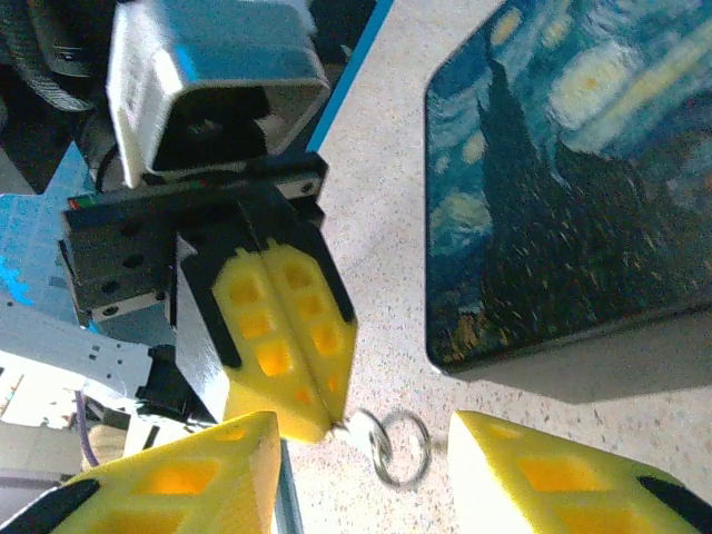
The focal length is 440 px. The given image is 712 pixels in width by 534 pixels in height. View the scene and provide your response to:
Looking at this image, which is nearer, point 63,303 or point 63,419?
point 63,303

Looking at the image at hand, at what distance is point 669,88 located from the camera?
126 mm

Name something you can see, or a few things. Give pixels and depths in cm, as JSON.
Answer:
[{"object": "box", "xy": [556, 167], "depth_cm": 15.3}]

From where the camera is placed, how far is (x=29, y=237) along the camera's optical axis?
69.3 centimetres

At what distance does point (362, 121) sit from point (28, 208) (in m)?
0.54

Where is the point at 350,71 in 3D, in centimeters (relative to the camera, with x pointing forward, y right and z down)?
(70.3, -1.1, -32.4)

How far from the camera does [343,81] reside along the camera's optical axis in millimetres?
720

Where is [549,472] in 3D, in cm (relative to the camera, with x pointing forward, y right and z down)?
(7.1, 3.1, 3.3)

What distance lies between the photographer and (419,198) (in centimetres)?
38.3

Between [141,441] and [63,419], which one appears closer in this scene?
[141,441]

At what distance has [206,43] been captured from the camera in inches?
3.63

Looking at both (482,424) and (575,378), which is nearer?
(482,424)

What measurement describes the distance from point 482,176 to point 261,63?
0.378 feet

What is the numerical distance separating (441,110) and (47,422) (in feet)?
18.82

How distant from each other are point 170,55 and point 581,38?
149 mm

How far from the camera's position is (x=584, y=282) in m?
0.13

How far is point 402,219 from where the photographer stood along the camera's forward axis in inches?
15.66

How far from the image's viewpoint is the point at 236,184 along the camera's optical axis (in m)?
0.16
